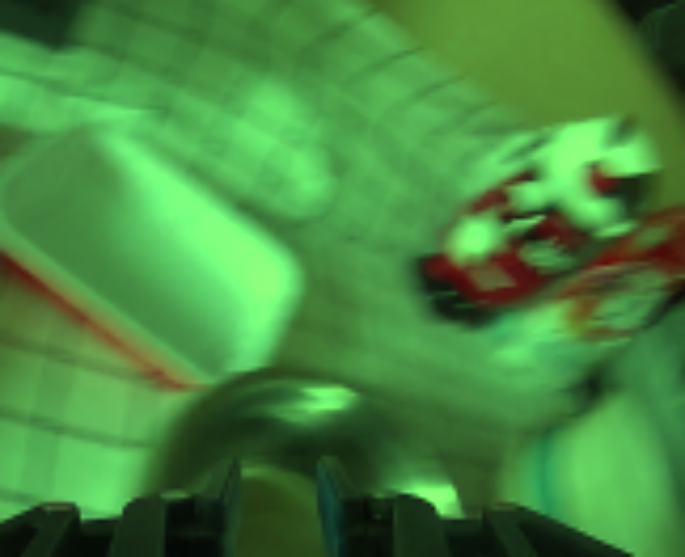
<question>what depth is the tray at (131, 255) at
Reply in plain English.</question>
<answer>The scene depth at the tray at (131, 255) is 30.4 centimetres.</answer>
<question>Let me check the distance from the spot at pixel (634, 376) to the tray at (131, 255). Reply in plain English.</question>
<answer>Taking depth into account, the spot at pixel (634, 376) and the tray at (131, 255) are 56.3 centimetres apart.</answer>
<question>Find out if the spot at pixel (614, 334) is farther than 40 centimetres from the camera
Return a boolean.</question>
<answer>True</answer>
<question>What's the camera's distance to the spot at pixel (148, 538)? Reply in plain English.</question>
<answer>The spot at pixel (148, 538) lies at roughly 7.5 centimetres from the camera.</answer>
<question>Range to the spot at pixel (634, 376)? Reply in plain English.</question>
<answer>From the viewpoint of this photo, the spot at pixel (634, 376) is 57.1 centimetres away.</answer>
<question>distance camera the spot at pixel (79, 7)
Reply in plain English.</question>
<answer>From where the picture was taken, the spot at pixel (79, 7) is about 22.7 centimetres away.</answer>
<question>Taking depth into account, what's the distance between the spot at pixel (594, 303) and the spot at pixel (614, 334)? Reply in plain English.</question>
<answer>The estimated distance from the spot at pixel (614, 334) to the spot at pixel (594, 303) is 7.4 centimetres.</answer>
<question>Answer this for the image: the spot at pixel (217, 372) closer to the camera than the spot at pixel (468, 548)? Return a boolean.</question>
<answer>False</answer>
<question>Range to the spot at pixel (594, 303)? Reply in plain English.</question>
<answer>Measured from the camera, the spot at pixel (594, 303) is 45.0 centimetres away.</answer>
